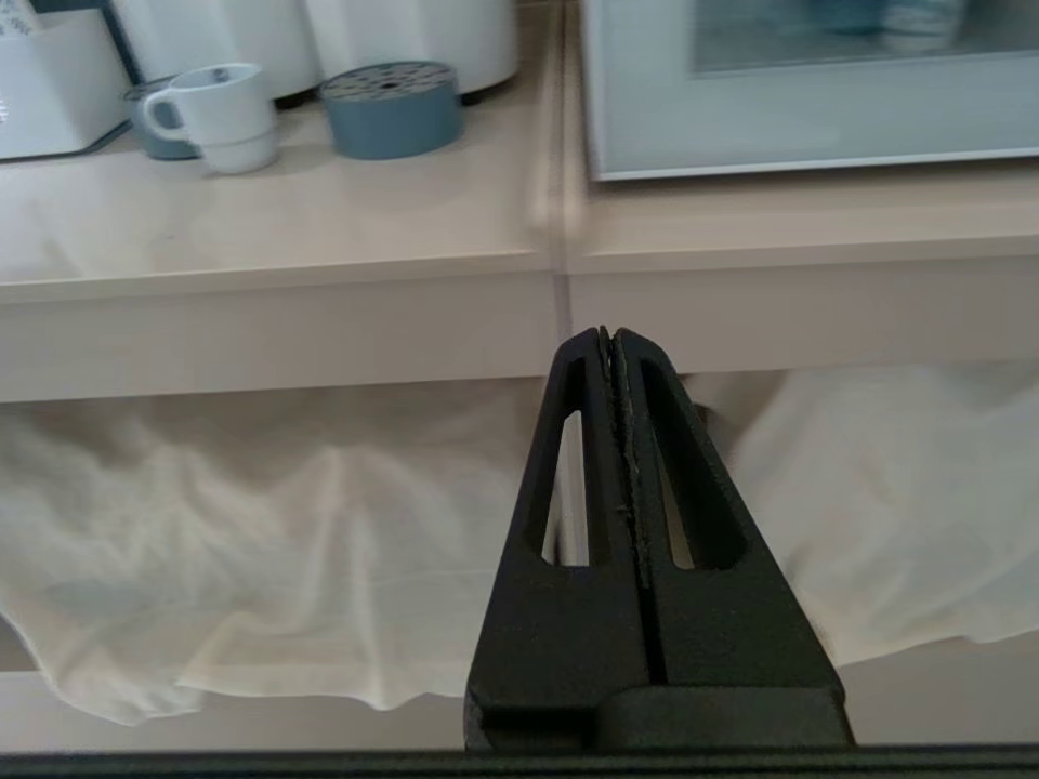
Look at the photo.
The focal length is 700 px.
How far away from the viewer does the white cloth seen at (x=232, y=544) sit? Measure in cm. 75.1 cm.
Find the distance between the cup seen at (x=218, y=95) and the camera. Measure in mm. 548 mm.
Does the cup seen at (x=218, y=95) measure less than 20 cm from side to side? Yes.
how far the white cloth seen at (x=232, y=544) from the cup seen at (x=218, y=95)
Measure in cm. 45.4 cm.
